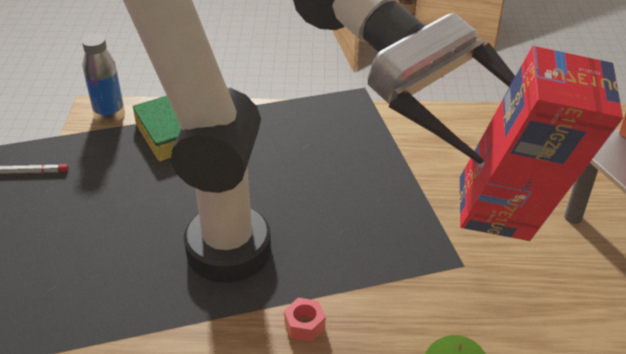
Operator: Pixel (149,2) is how far from the camera, in mm? Just the number.
Robot: 668
Operator: The bottle at (102,80) is how far from the camera, in mm? Just the number.
Robot: 1042
Operator: The sponge at (157,125) is how far from the camera, in mm? Just the number.
Robot: 1033
Operator: The box at (539,142) is how far from the camera, in mm? Just the number.
Robot: 672
Operator: Pixel (179,70) is how far from the camera, in mm? Just the number.
Robot: 710
Operator: Pixel (165,210) is how far from the camera, in mm? Just the number.
Robot: 959
Operator: Estimate the distance between the camera and the nut at (302,311). (Unit: mm) Just the number.
Robot: 830
Operator: Which of pixel (216,71) and pixel (140,262) is at the front, depth-wise?
Robot: pixel (216,71)
